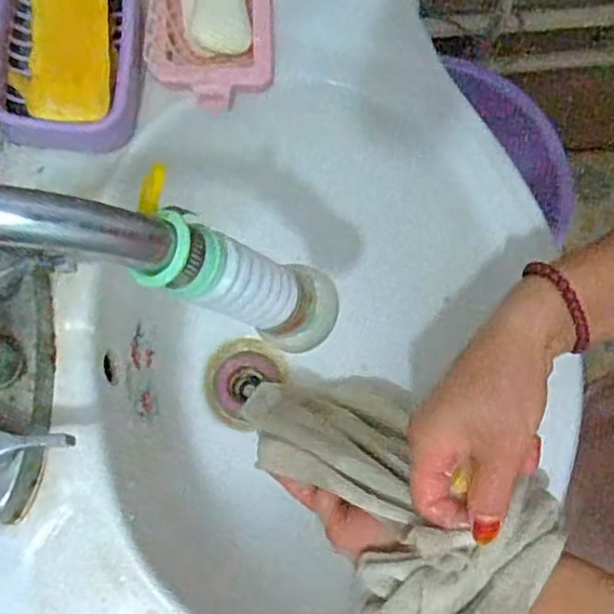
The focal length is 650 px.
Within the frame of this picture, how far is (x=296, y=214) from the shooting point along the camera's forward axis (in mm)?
543

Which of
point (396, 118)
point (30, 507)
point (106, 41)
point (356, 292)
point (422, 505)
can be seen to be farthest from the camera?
point (356, 292)

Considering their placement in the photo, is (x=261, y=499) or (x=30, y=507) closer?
(x=30, y=507)

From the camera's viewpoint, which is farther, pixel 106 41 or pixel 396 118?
pixel 396 118

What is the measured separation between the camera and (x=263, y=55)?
47.2 cm

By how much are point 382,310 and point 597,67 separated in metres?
0.675

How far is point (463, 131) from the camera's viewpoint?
472 mm

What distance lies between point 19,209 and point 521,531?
0.291 m

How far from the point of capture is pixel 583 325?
0.318 meters

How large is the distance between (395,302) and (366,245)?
0.168 feet

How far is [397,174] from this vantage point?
0.501 m

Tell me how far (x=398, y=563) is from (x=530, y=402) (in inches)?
4.93

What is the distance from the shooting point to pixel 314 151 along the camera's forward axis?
519 millimetres

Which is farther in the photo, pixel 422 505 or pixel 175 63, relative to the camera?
pixel 175 63

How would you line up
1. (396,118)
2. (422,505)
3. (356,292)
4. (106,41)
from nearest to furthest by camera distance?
(422,505) < (106,41) < (396,118) < (356,292)

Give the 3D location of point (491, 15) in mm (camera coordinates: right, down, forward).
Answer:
(239, -373, 858)

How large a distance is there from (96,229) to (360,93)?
32.7 cm

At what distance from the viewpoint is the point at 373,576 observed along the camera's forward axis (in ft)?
1.192

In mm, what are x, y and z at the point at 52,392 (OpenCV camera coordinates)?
(-155, 54, 409)

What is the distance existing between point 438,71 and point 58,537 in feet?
1.326

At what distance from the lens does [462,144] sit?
0.472 meters

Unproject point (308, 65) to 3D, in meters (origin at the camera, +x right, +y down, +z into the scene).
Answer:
(0.002, -0.173, 0.488)

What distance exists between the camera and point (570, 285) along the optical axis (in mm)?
312
